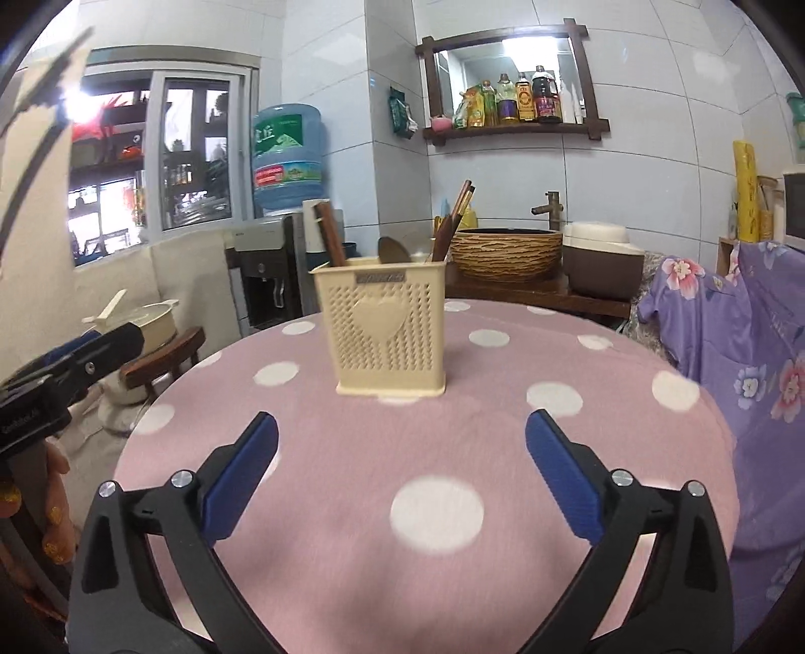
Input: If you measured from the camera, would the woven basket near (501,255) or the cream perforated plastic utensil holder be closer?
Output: The cream perforated plastic utensil holder.
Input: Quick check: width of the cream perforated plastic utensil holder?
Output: 13.0 cm.
